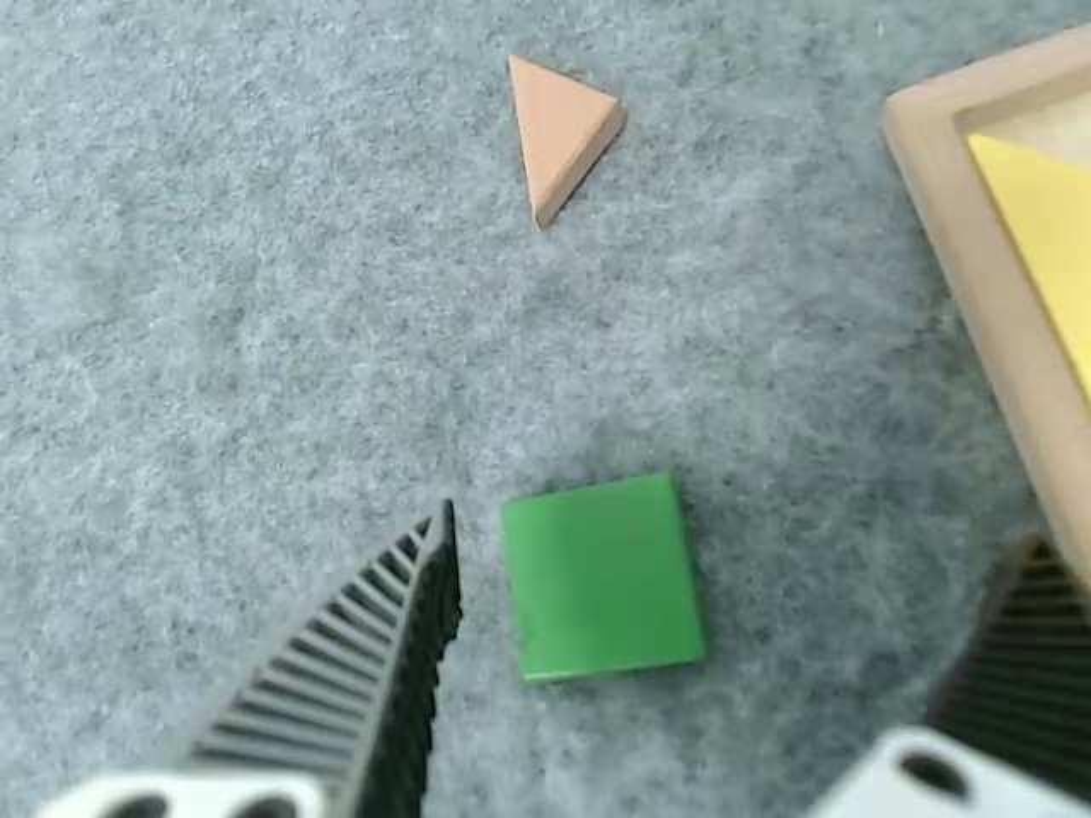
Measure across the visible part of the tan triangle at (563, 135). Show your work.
True size ≈ 2.4 cm
Edges: (520, 142), (621, 127)
Apparent size = √((621 − 520)² + (142 − 127)²) = 102 px
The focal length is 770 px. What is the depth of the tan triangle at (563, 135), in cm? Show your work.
Depth = focal length × true size ÷ apparent size = 770 × 2.4 ÷ 102 = 18.1 cm
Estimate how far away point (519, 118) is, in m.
0.182
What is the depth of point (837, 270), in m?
0.155
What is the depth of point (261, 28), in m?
0.218
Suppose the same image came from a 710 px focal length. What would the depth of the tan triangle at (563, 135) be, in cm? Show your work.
Depth = focal length × true size ÷ apparent size = 710 × 2.4 ÷ 102 = 16.7 cm
